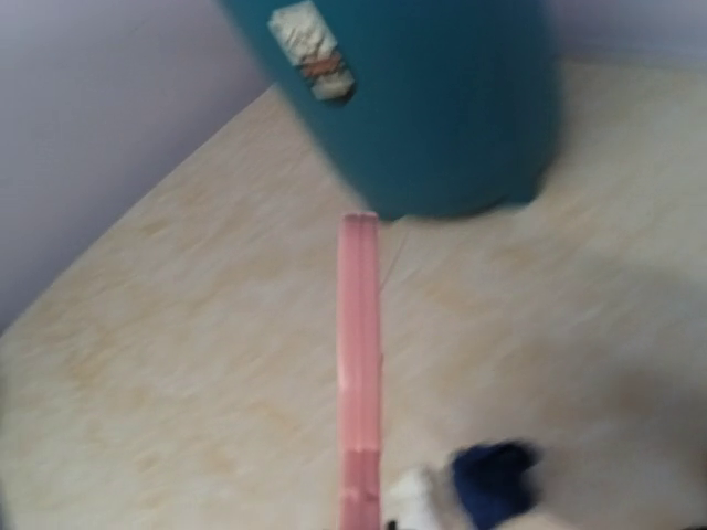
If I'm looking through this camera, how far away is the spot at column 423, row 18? 30 centimetres
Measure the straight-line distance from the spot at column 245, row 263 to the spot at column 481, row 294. 24 centimetres
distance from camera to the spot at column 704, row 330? 29 centimetres
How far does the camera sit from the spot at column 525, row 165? 39 centimetres
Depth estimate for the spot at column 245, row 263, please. 53 centimetres
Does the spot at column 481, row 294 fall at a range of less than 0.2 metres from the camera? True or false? false
